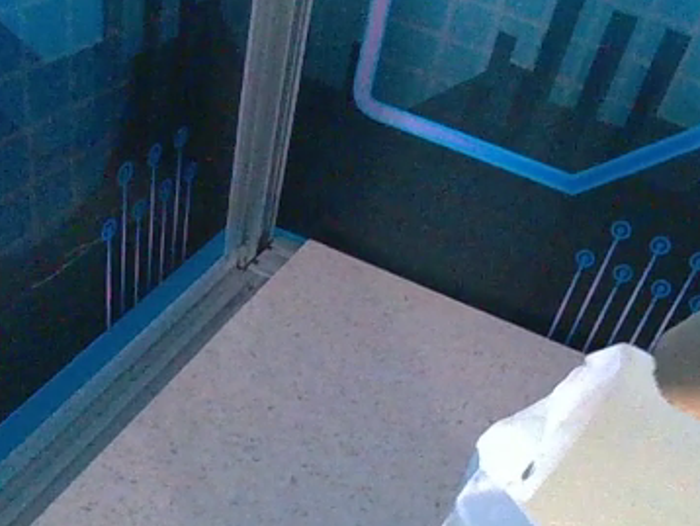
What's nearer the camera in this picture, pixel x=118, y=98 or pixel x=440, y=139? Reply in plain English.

Pretty sure it's pixel x=118, y=98.

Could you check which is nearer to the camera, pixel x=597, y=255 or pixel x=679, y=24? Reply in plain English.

The closer one is pixel x=679, y=24.

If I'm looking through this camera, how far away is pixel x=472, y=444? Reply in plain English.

It's about 58.6 centimetres away.

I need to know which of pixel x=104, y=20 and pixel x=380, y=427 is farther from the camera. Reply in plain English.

Pixel x=380, y=427 is further away.

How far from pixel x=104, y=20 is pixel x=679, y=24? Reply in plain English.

Roughly 40.8 centimetres in a straight line.

